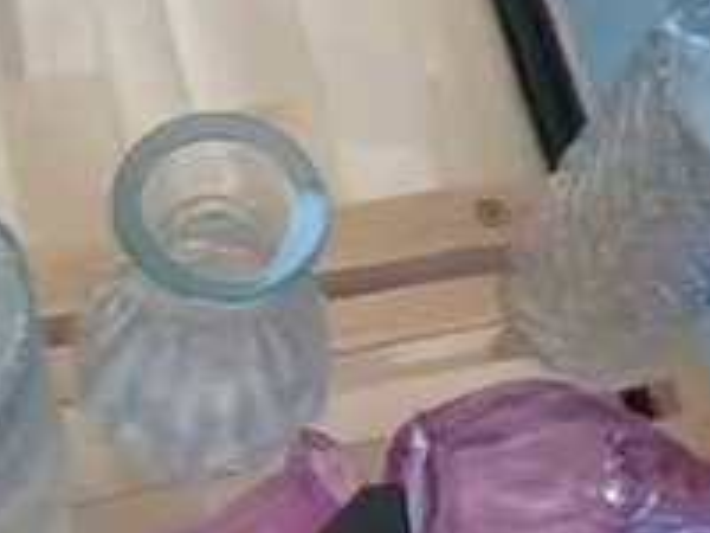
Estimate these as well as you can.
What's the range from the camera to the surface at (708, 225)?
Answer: roughly 258 millimetres
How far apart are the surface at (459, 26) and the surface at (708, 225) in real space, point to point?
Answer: roughly 349 millimetres
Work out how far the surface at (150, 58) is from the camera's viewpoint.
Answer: roughly 551 millimetres
